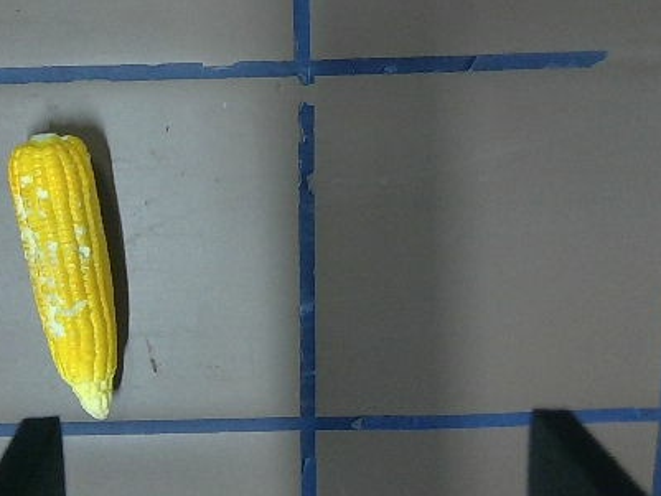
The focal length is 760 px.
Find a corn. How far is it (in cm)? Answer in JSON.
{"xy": [51, 175], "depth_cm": 43.6}
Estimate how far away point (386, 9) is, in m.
0.46
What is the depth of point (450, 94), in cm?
47.1
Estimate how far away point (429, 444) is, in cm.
51.5
